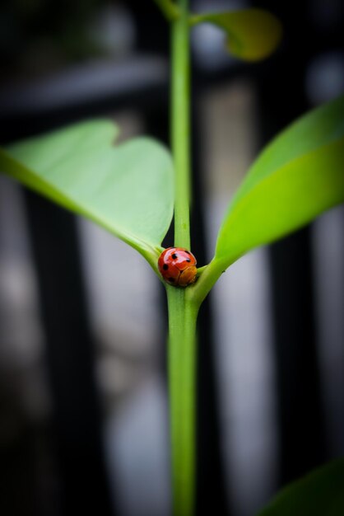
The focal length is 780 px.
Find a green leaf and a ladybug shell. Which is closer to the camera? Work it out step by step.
Green leaf: pixel (247, 31), depth ≈ 11.9 cm
Ladybug shell: pixel (178, 266), depth ≈ 9.7 cm
Compare the depths: 9.7 < 11.9
Answer: ladybug shell
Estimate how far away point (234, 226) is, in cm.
9.5
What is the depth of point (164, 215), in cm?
10.6
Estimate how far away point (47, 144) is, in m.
0.12
